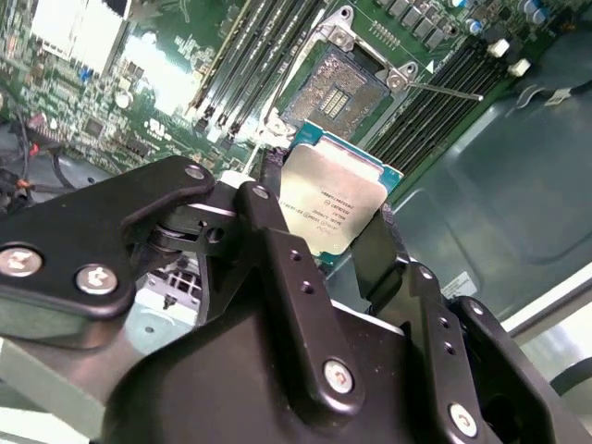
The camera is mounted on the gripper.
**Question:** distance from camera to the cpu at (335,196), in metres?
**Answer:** Roughly 0.145 metres.

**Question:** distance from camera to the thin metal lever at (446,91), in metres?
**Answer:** Roughly 0.246 metres.

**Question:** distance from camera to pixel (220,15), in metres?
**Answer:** Roughly 0.224 metres.

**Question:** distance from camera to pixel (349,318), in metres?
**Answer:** Roughly 0.089 metres.

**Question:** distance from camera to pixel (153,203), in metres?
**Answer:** Roughly 0.086 metres.

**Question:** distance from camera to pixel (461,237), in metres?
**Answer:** Roughly 0.221 metres.

